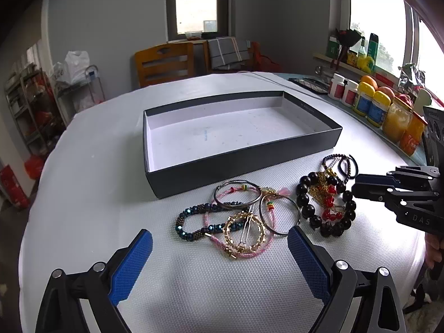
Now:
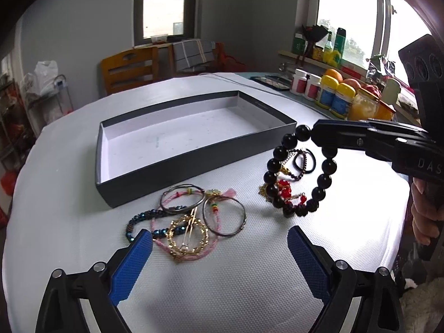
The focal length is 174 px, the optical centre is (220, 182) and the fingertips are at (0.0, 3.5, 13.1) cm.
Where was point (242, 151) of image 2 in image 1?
[293, 151]
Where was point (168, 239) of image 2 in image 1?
[225, 235]
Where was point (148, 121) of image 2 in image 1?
[193, 113]
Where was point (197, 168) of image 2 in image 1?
[252, 164]
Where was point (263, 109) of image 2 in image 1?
[309, 111]
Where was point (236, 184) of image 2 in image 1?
[289, 183]
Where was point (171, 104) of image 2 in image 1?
[218, 98]
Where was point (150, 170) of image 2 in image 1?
[203, 163]
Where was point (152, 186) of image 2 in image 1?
[203, 180]
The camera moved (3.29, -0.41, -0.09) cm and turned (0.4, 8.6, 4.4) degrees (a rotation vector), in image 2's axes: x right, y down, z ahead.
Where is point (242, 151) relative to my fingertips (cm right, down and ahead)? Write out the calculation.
Match in image 1: (293, 151)
Lens distortion: too large to triangulate
Depth ≈ 22.8 cm
Right of the camera = (x - centre x) * depth / focal length = (242 - 220) * 22.8 / 174 = 2.9 cm
Down from the camera = (y - centre y) * depth / focal length = (151 - 182) * 22.8 / 174 = -4.1 cm
Offset = (right, down, depth) - fingertips = (2.9, -4.1, 22.8) - (0.0, 3.5, 13.1) = (2.9, -7.6, 9.7) cm
Is that point where the fingertips would close? no
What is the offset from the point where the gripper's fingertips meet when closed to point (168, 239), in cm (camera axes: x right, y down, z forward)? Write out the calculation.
Match in image 1: (225, 235)
Lens distortion: too large to triangulate
Depth ≈ 14.5 cm
Right of the camera ≈ -4.6 cm
Down from the camera ≈ 5.1 cm
Offset = (right, down, depth) - fingertips = (-4.6, 5.1, 14.5) - (0.0, 3.5, 13.1) = (-4.6, 1.6, 1.4) cm
Is that point where the fingertips would close? no
